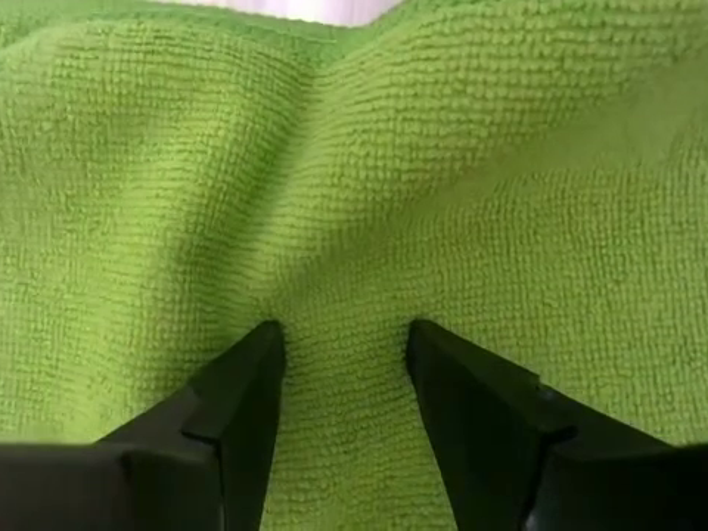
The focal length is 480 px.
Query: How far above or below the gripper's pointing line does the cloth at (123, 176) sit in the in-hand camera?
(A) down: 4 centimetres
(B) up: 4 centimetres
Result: B
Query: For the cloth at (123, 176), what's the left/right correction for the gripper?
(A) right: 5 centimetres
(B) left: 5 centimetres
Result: B
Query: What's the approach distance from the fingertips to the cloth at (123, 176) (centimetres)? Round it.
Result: 2 centimetres.
